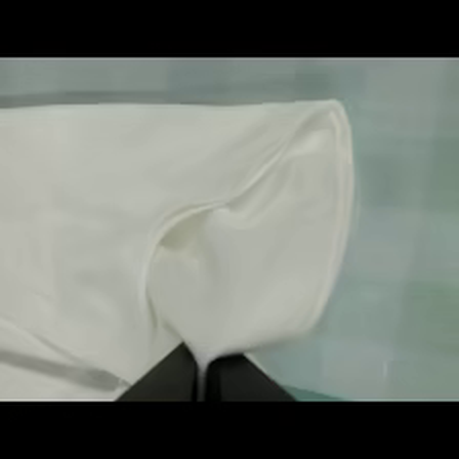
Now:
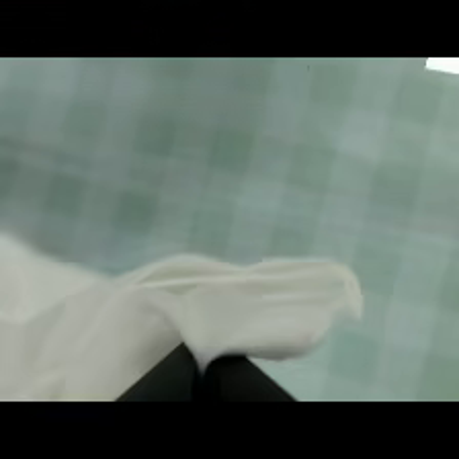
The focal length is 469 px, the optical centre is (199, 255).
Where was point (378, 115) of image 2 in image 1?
out of view
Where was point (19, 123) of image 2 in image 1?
out of view
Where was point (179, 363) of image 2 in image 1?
on the gripper
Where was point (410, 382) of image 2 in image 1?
out of view
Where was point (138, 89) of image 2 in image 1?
out of view
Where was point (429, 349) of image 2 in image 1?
out of view
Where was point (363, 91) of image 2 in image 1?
out of view
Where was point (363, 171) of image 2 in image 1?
out of view
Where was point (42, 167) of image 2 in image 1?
out of view
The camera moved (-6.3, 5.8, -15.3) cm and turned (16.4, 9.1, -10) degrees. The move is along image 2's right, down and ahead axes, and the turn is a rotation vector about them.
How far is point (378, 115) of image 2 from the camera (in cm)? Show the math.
In image 1: out of view, so can't triangulate
Depth ~ 43.7 cm
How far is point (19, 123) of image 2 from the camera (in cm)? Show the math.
In image 1: out of view, so can't triangulate
Depth ~ 49.6 cm
